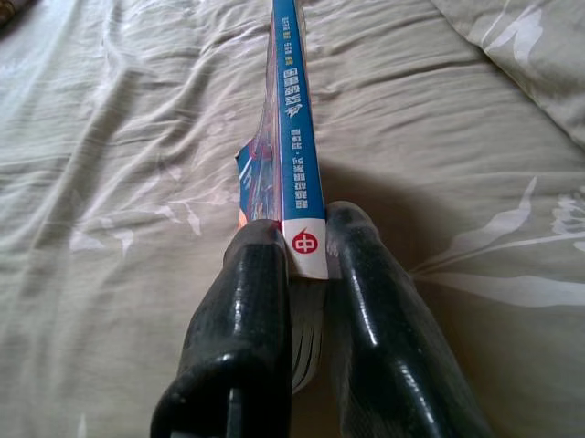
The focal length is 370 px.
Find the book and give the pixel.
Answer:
(292, 137)

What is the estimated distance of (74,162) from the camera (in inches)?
14.23

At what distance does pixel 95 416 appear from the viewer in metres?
0.210

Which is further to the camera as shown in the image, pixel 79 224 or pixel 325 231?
pixel 79 224

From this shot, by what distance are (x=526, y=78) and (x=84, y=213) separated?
357mm

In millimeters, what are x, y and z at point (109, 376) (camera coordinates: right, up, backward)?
(-111, -99, -222)

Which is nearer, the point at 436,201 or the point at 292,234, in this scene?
the point at 292,234

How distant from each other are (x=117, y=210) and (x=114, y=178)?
0.042 meters

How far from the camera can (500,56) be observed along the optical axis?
0.829ft

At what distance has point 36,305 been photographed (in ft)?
0.889

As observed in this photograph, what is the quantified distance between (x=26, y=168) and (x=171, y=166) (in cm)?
18.2

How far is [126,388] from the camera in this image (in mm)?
215

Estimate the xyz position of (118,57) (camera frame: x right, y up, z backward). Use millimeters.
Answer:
(-226, 210, -477)

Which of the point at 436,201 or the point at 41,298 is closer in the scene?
the point at 436,201

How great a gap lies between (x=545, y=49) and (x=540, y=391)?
19.1 centimetres

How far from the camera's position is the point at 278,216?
0.098 meters

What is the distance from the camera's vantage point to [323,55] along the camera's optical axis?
369 millimetres

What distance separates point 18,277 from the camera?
11.55 inches
